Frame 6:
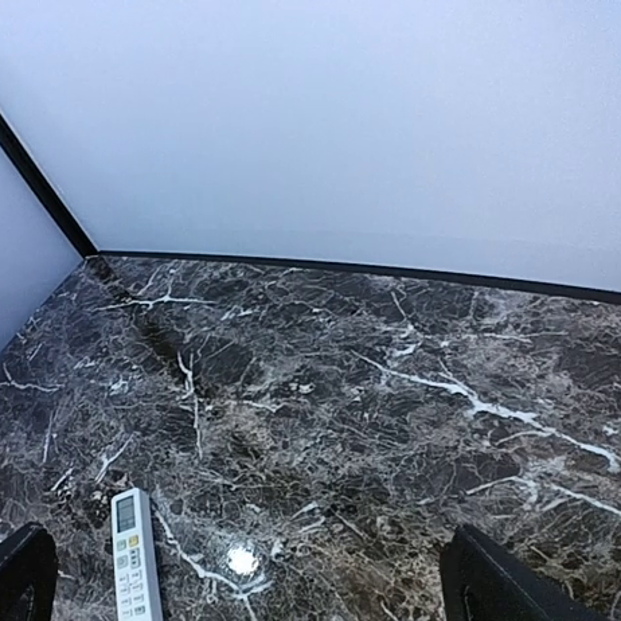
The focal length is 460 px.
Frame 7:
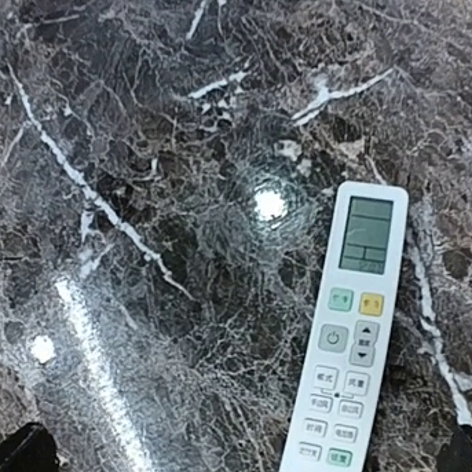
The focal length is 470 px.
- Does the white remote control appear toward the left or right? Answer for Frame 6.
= left
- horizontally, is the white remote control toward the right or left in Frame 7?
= right
